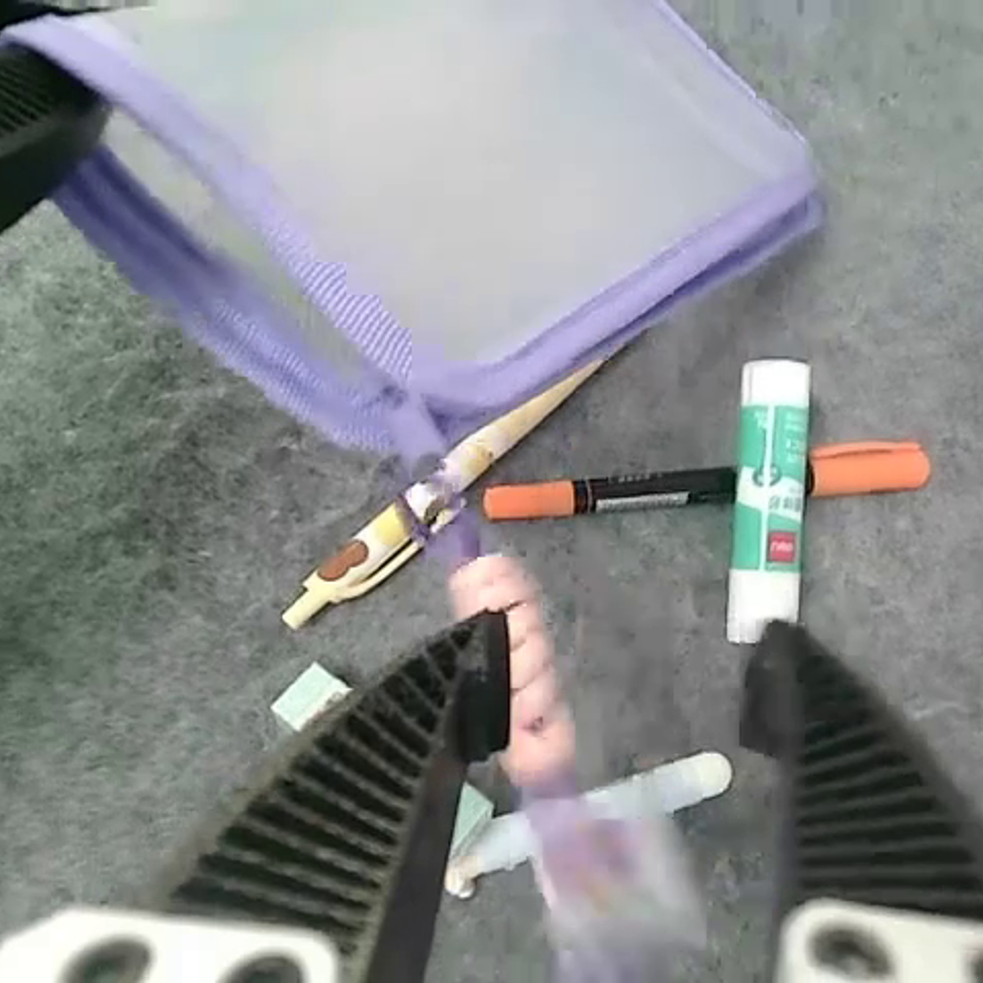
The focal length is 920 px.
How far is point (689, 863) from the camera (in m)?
0.255
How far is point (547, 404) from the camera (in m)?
0.283
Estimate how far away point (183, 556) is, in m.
0.258
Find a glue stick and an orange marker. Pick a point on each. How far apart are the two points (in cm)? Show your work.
Glue stick: at (764, 531), depth ≈ 26.5 cm
Orange marker: at (873, 465), depth ≈ 29.1 cm
Gap in the image plane ≈ 4.4 cm
Depth gap = 29.1 - 26.5 = 2.6 cm
Straight-line distance = sqrt(gap in the image plane^2 + depth gap^2) = sqrt(4.4^2 + 2.6^2) = 5.1 cm
